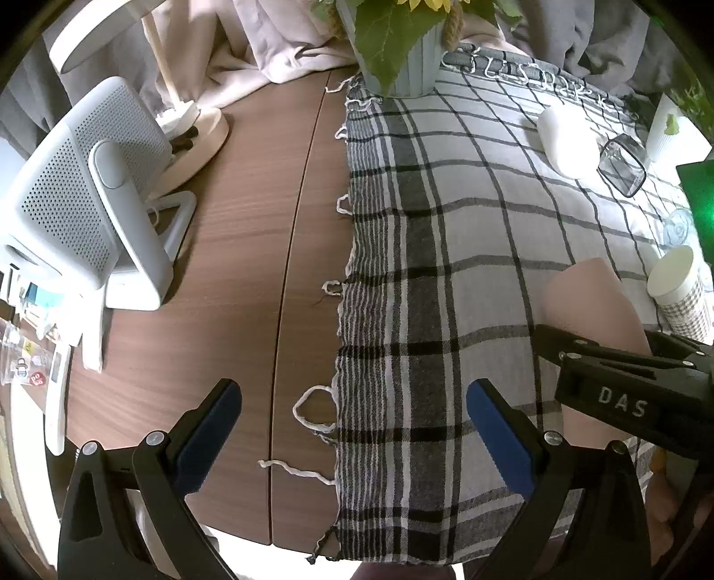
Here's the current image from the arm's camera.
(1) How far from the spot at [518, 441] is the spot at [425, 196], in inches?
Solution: about 7.7 in
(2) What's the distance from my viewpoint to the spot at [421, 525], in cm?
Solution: about 12.5 cm
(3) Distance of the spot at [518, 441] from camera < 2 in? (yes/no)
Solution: no
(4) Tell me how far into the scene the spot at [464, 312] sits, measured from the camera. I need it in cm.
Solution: about 17.3 cm
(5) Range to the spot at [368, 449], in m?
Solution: about 0.151 m
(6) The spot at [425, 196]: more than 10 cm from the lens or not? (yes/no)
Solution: yes
